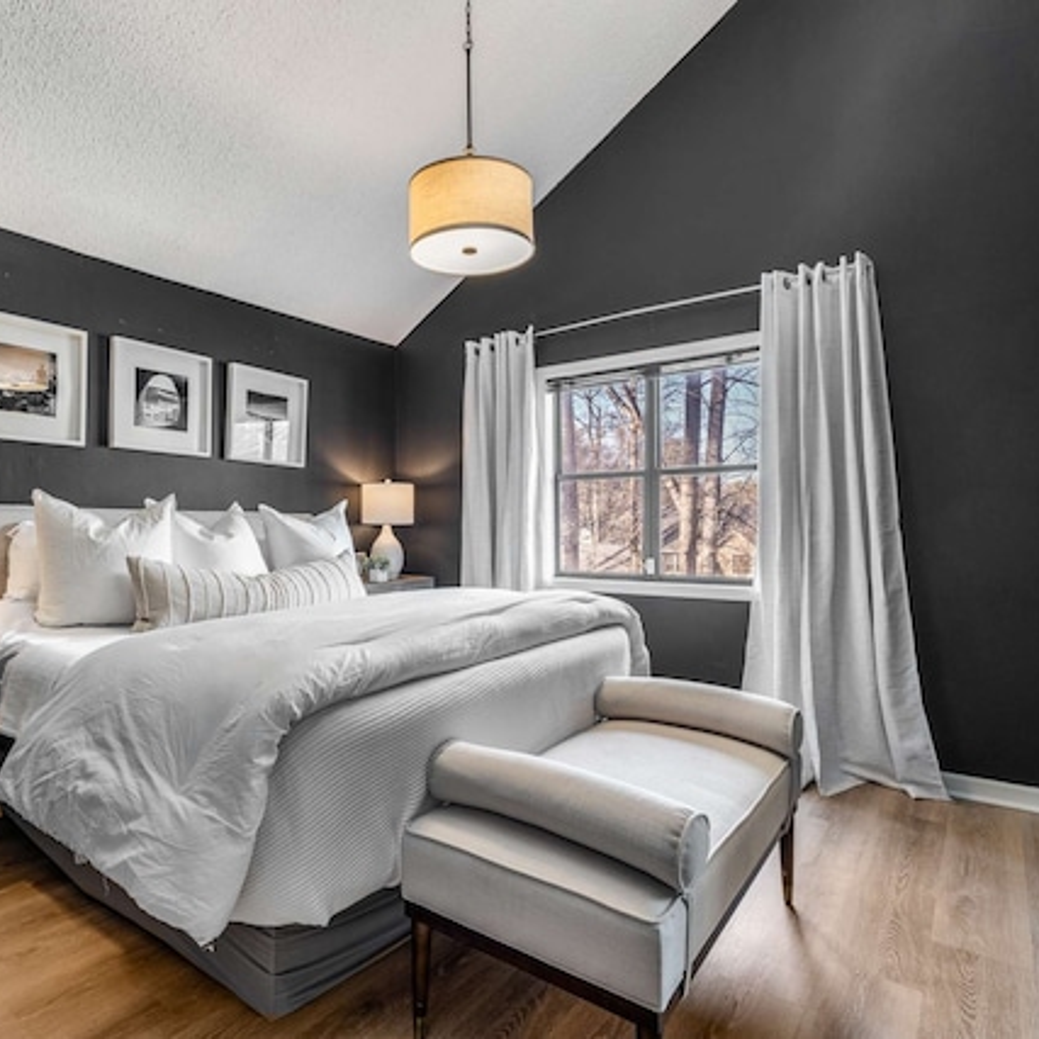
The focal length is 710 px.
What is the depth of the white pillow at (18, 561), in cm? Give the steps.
Edge pixels: (24, 520), (20, 601)
Physical size ≈ 30.8 cm
Apparent size = sqrt((24 - 20)^2 + (601 - 520)^2) = 81 px
Distance = focal length * physical size / apparent size = 710 * 30.8 / 81 = 270.0 cm
